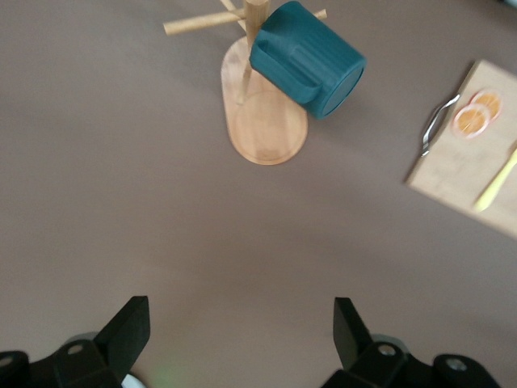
The cup at pixel column 303, row 61, left or right of the fingertips, and how much? Use a full sentence.
Seen from the wrist camera, the cup at pixel column 303, row 61 is offset from the fingertips by 2.0 inches right.

What's the along-axis gap between the gripper tips and the cup at pixel column 303, row 61? Use a full sentence.
Projected onto the approach axis, the distance from the fingertips to the cup at pixel column 303, row 61 comes to 5.7 inches.

In the wrist camera image, does the gripper need to move up or down to point straight at the cup at pixel column 303, row 61? Use a full sentence.
To line up on the cup at pixel column 303, row 61, the camera view shows the gripper should go up.

